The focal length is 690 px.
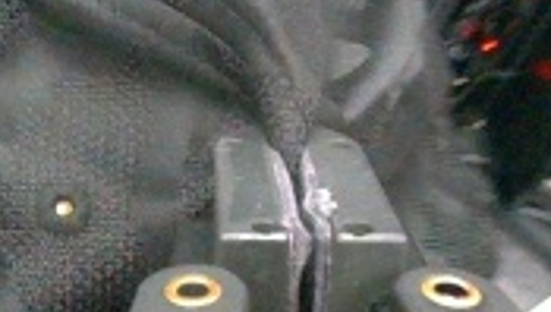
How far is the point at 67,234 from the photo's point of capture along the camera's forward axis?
10.6cm

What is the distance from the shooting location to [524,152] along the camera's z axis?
178.8cm

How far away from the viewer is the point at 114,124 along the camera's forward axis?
0.378 feet

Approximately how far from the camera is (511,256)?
6.097ft

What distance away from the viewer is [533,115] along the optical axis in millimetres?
1815

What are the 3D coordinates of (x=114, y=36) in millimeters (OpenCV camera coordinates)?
(-28, -21, 116)

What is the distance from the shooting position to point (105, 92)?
4.61 inches

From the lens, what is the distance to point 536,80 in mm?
1874

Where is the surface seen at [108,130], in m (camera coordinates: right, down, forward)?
(-0.029, -0.004, 0.115)

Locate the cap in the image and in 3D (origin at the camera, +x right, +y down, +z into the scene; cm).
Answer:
[67,140], at (-3.5, -0.3, 11.2)

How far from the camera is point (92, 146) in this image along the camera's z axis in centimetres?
11.3
